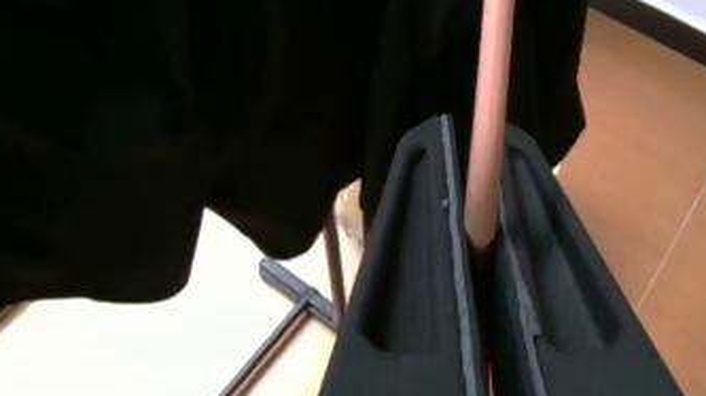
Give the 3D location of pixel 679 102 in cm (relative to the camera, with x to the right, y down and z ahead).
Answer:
(75.4, -22.1, 151.7)

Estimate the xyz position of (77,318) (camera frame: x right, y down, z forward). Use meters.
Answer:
(-0.518, 0.227, 1.352)

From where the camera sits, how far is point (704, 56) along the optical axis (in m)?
1.53

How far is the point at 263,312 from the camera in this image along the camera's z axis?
1.34 m

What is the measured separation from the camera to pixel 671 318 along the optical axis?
126.7 cm

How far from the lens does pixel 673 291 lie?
1295 millimetres

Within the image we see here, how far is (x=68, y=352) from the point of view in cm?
132.0

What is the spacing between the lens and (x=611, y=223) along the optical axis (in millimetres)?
1379

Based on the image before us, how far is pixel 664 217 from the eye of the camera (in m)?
1.37

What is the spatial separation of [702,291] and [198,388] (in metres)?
0.97

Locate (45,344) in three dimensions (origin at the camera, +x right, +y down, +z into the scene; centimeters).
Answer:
(-56.6, 26.9, 132.9)

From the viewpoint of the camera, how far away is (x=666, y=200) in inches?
54.83

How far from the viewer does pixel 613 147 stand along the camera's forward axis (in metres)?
1.47

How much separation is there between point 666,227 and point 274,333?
81.4 cm
